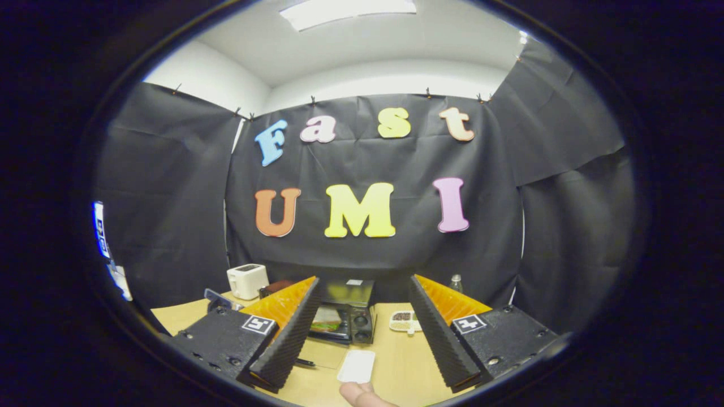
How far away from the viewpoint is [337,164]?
38.15 inches

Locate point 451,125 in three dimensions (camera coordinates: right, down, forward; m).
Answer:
(0.520, -0.556, 0.899)

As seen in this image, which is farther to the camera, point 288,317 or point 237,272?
point 237,272

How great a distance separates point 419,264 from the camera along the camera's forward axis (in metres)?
0.823

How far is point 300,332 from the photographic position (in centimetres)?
8.0

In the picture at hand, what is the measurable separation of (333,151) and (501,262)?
3.777 ft

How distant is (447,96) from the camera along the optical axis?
3.113 feet

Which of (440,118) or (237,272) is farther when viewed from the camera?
(440,118)

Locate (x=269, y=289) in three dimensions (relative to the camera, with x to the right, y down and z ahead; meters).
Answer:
(-0.297, 0.292, 0.464)

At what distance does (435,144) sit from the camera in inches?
35.53

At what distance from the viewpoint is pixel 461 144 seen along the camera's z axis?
0.876 m

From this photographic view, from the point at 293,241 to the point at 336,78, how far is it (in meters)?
1.866

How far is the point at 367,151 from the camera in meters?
0.967

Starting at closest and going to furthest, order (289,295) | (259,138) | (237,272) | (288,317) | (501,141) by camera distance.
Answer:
1. (288,317)
2. (289,295)
3. (237,272)
4. (501,141)
5. (259,138)

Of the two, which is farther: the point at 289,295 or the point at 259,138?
the point at 259,138

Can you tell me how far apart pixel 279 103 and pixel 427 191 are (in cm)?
193.0

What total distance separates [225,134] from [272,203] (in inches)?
27.47

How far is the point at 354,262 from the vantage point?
87.2 cm

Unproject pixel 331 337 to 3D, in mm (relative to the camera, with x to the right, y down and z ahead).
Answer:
(-96, 440, 406)

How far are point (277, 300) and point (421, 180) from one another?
35.63 inches

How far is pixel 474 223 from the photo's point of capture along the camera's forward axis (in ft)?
2.642

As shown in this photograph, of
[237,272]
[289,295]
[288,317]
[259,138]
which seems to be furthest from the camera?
[259,138]

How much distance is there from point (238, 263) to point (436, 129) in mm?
1569
